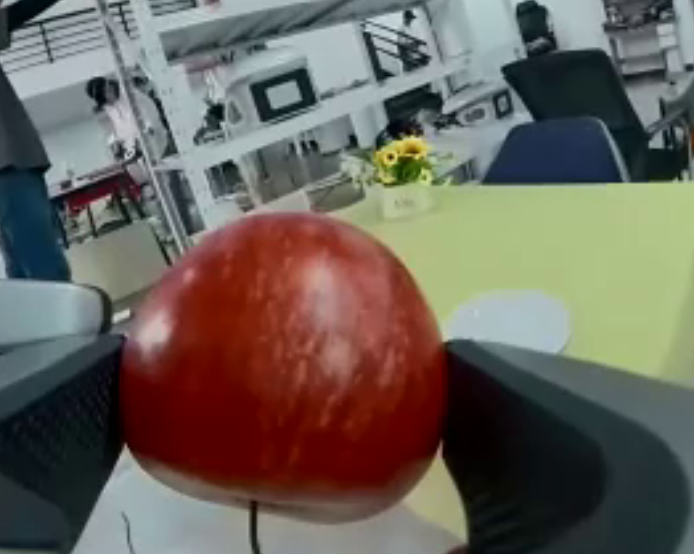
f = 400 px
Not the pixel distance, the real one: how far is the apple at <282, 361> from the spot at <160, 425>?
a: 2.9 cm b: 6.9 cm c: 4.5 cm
a: 2.9 cm
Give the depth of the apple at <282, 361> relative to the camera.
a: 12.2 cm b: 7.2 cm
b: 7.2 cm
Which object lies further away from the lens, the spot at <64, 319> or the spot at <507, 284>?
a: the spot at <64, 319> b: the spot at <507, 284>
b: the spot at <507, 284>
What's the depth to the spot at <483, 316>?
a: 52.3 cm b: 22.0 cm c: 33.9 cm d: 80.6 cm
a: 52.3 cm
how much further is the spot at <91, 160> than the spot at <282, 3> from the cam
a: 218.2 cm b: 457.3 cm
b: 457.3 cm
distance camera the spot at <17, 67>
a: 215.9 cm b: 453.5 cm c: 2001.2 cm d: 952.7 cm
b: 453.5 cm
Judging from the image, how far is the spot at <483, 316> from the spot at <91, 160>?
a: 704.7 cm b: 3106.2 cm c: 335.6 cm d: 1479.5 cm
a: 704.7 cm
